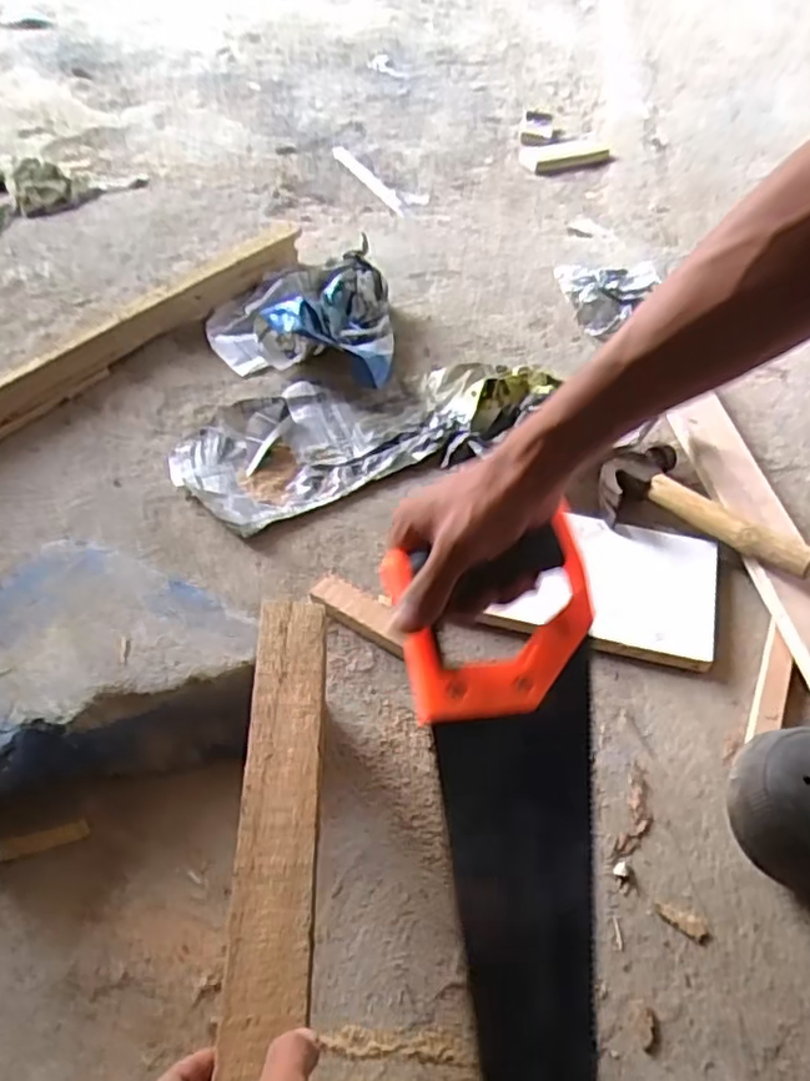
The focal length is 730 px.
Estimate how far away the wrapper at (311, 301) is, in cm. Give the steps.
Edges: (205, 326), (393, 326)
Actual size ≈ 21.5 cm
Size in the image = 393 - 205 = 188 px
Distance from the camera = focal length · actual size / size in the image = 730 · 21.5 / 188 = 83.5 cm
